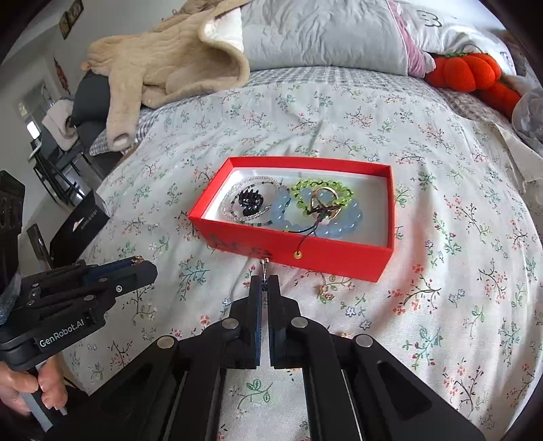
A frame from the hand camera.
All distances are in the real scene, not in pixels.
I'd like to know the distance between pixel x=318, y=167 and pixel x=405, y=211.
Between pixel x=318, y=167 and pixel x=405, y=211, the distance is 4 in.
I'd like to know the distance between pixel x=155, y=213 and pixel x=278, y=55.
Between pixel x=155, y=213 and pixel x=278, y=55, the distance is 26 in.
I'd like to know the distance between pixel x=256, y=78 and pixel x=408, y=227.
Between pixel x=256, y=78 and pixel x=408, y=227, the distance is 24 in.
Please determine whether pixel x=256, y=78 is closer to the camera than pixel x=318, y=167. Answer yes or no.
no
